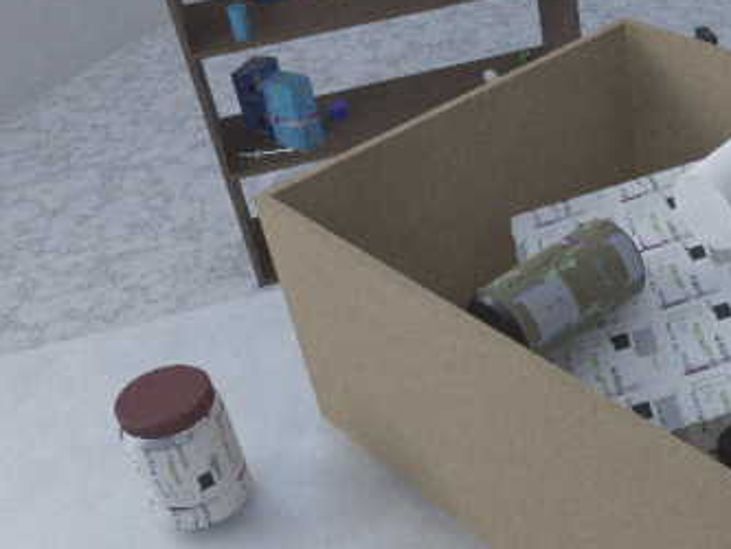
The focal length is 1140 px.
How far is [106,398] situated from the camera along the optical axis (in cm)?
109.7

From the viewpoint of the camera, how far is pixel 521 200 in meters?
1.044

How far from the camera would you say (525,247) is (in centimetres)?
94.2

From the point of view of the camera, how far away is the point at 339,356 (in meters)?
0.907

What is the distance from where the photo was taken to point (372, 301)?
2.638 feet
